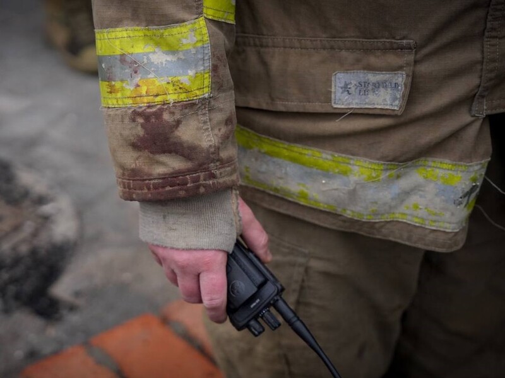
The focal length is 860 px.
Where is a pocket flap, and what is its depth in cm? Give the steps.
Position in the image: (322, 74)
Edge pixels: (231, 70), (411, 76)
Size in the image = sqrt((411 - 231)^2 + (76 - 70)^2) = 180 px
Real size ≈ 19.4 cm
Distance from the camera = focal length * real size / size in the image = 860 * 19.4 / 180 = 92.7 cm
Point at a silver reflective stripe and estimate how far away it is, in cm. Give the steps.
Position in the image: (363, 183)
Edge pixels: (240, 162), (473, 201)
Size in the image = sqrt((473 - 240)^2 + (201 - 162)^2) = 236 px
Real size ≈ 26.3 cm
Distance from the camera = focal length * real size / size in the image = 860 * 26.3 / 236 = 95.8 cm
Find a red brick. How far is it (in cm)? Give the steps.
Position in the image: (189, 321)
Edge pixels: (172, 302), (212, 355)
Size in the image = sqrt((212 - 172)^2 + (355 - 302)^2) = 66 px
Real size ≈ 10.4 cm
Distance from the camera = focal length * real size / size in the image = 860 * 10.4 / 66 = 135.5 cm
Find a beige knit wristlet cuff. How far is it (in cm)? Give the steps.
Position in the image: (191, 222)
Edge pixels: (139, 224), (235, 219)
Size in the image = sqrt((235 - 139)^2 + (224 - 219)^2) = 96 px
Real size ≈ 10.0 cm
Distance from the camera = focal length * real size / size in the image = 860 * 10.0 / 96 = 89.6 cm
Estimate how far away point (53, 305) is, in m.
1.50
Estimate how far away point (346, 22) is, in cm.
89.5
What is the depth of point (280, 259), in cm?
103.1
